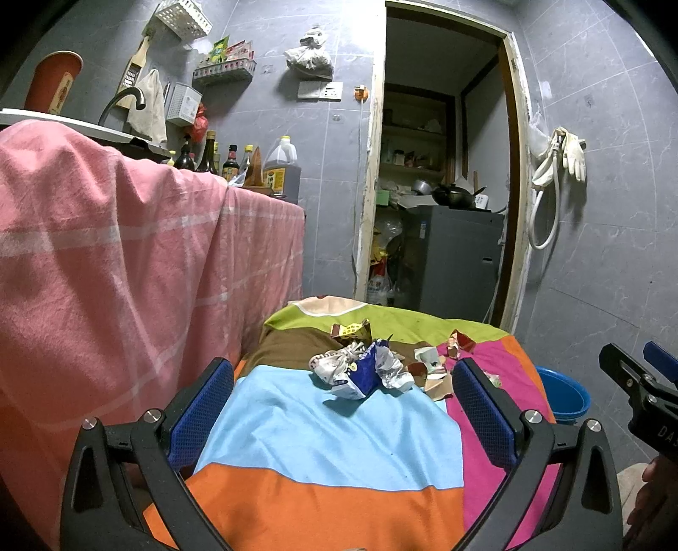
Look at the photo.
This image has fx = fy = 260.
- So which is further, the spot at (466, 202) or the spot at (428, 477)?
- The spot at (466, 202).
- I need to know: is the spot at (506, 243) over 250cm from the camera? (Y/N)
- N.
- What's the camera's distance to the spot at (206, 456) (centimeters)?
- 16cm.
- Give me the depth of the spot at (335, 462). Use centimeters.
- 19cm.
